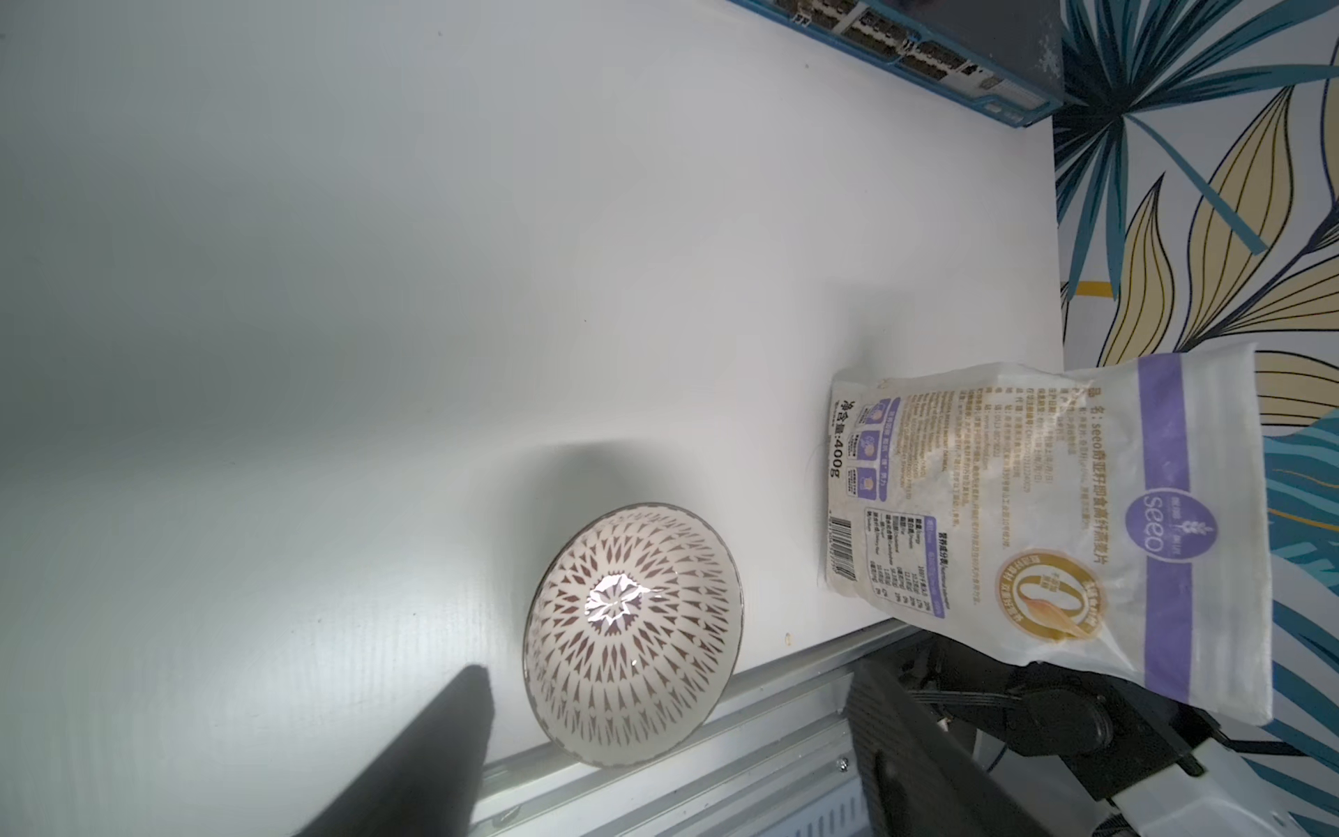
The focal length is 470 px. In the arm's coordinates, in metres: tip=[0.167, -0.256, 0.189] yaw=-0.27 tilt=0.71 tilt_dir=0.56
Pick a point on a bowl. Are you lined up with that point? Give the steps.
Bowl: at (633, 637)
Going straight down, the gripper lands at: (502, 530)
Error right in the image ≈ 0.067 m
Error up in the image ≈ -0.060 m
Image right, in the arm's axes = (cos(yaw), sin(yaw)) = (cos(-0.27), sin(-0.27)) = (0.964, -0.267)
Image up, in the arm's axes = (-sin(yaw), cos(yaw)) = (0.267, 0.964)
Move = error right · image right + error up · image up = 0.067 · (0.964, -0.267) + (-0.060) · (0.267, 0.964) = (0.049, -0.076) m
Target = tip + move = (0.167, -0.256) + (0.049, -0.076) = (0.216, -0.332) m
Length of the move = √(0.049² + (-0.076)²) = 0.090 m
Lined up (within 0.02 m)? 0.090 ≥ 0.02, so no
